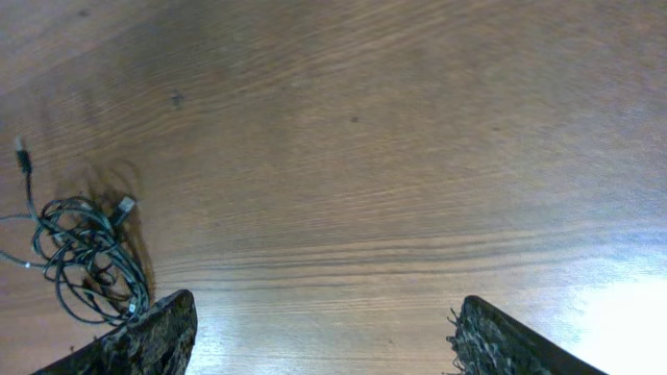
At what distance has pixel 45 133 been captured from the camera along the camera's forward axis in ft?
1.28

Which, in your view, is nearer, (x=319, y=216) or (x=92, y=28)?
(x=319, y=216)

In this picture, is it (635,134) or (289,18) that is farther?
(289,18)

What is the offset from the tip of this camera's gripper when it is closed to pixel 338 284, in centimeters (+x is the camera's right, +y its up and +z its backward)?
(0.7, -4.8, -19.2)

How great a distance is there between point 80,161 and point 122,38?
147 millimetres

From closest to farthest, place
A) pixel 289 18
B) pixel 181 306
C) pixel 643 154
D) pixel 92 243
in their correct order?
pixel 181 306
pixel 643 154
pixel 289 18
pixel 92 243

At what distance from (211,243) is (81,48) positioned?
249mm

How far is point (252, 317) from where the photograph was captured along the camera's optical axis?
0.32 metres

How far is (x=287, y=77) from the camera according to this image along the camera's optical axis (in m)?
0.28

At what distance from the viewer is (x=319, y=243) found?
0.29m

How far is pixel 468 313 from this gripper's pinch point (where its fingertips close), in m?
0.04

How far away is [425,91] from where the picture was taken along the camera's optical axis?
24.2cm

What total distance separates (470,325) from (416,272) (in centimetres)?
18.0

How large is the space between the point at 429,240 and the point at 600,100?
14.0cm

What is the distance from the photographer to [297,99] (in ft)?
0.91

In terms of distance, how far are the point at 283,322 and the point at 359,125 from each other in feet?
0.62

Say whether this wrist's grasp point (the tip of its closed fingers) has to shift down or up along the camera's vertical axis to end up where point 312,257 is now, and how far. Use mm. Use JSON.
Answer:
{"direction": "down", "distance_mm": 26}

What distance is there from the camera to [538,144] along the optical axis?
0.22m

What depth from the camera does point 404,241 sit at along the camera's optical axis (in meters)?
0.26

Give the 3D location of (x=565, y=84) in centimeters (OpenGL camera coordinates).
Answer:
(14.9, 6.5, -21.3)

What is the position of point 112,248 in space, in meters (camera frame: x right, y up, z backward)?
(-0.237, -0.067, -0.364)

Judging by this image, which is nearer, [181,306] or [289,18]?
[181,306]

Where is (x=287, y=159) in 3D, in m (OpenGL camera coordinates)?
(-0.037, 0.023, -0.287)

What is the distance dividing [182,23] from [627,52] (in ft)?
1.10

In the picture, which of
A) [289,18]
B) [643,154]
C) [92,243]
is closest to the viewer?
[643,154]

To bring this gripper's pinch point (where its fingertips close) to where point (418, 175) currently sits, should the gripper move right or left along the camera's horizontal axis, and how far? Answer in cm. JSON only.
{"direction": "right", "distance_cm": 6.5}

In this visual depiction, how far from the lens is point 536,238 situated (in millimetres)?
230
